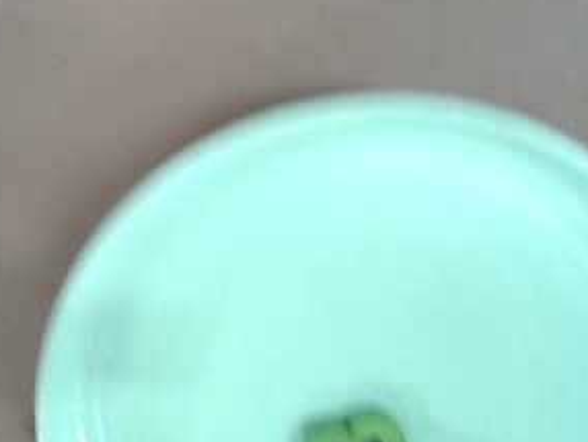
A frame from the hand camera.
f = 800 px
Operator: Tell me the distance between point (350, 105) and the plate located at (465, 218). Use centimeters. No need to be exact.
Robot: I'd say 6 cm.
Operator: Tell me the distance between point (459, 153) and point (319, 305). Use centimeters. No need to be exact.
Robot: I'd say 6 cm.
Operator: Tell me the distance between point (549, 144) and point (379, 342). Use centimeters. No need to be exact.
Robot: I'd say 8 cm.
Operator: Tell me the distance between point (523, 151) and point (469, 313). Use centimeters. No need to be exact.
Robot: I'd say 6 cm.
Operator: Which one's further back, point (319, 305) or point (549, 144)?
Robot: Point (319, 305) sits farther back.
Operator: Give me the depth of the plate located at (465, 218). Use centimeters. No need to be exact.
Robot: Depth: 24 cm.
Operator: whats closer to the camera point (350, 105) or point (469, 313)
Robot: Point (350, 105), I think.
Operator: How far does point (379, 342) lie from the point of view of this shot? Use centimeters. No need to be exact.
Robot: It's 25 cm away.
